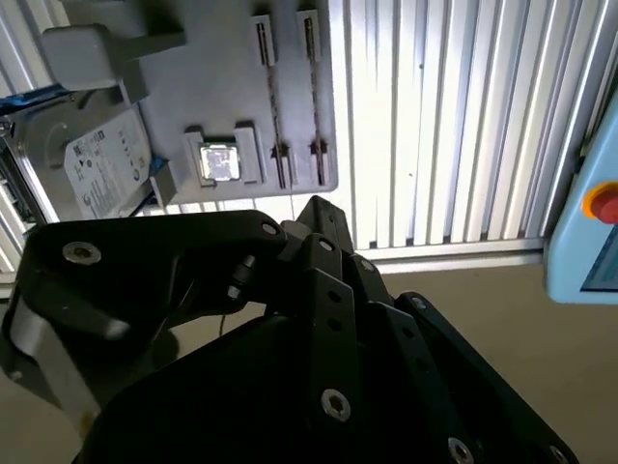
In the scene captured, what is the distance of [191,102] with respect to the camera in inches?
13.12

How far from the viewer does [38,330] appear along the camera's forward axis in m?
0.068

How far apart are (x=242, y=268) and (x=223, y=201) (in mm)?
297

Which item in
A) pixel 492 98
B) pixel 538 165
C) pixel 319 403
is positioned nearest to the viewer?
pixel 319 403

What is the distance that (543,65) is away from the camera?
12.55 inches

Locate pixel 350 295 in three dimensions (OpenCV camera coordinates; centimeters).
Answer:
(1.0, 1.6, 9.5)

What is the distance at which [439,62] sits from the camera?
0.319 metres

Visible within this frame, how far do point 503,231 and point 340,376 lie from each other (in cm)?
39.8

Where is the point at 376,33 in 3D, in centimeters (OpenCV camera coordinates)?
(5.5, -16.1, 30.9)

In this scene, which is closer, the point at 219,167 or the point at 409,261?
the point at 219,167

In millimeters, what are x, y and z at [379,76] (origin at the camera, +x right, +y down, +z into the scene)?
(61, -132, 326)

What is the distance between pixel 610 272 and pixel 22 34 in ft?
1.936

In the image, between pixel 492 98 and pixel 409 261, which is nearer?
pixel 492 98

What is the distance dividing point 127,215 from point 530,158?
366 millimetres

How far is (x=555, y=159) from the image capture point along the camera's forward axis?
1.190 ft

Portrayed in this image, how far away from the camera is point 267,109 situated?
33.6 centimetres

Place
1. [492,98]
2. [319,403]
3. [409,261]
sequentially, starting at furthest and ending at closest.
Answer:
[409,261] → [492,98] → [319,403]

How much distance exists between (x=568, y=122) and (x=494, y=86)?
0.264 ft

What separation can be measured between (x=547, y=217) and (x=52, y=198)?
437mm

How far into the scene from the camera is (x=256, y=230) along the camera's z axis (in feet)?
0.353

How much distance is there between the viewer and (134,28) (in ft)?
0.996

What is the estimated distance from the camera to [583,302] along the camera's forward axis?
0.411 m

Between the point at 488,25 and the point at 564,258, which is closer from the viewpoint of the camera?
the point at 488,25
